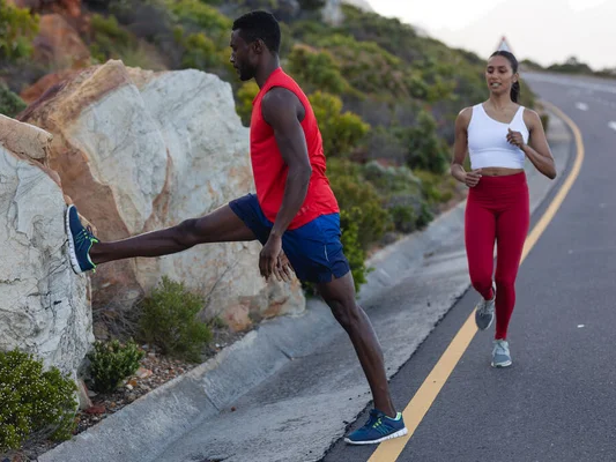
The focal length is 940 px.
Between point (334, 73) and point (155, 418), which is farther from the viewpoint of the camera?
point (334, 73)

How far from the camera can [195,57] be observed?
17317 mm

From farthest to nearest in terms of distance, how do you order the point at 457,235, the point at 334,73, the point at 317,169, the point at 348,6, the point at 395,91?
the point at 348,6 > the point at 395,91 > the point at 334,73 > the point at 457,235 > the point at 317,169

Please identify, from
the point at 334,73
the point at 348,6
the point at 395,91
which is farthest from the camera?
the point at 348,6

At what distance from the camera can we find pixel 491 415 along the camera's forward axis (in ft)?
17.3

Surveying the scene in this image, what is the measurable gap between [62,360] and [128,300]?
5.21 ft

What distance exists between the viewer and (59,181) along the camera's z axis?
5.21m

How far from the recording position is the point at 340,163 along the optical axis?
13496 mm

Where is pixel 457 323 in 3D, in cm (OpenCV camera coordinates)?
(124, 77, 779)

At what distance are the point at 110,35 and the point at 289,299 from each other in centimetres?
992

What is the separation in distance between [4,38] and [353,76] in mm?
12653

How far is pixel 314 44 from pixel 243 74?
26072mm

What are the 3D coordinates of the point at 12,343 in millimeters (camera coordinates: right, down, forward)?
(-1520, 579, 4831)

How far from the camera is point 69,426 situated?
4.82 meters

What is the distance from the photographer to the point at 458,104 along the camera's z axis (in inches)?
1038

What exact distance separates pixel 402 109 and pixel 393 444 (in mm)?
16877

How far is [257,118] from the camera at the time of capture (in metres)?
4.66

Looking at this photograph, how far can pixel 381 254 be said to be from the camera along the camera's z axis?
11250mm

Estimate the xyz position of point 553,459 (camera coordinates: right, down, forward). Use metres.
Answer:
(1.19, 1.11, 4.54)

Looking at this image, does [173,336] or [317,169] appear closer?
[317,169]

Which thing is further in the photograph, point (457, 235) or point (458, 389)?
point (457, 235)

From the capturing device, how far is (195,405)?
6.03m

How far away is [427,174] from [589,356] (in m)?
10.2
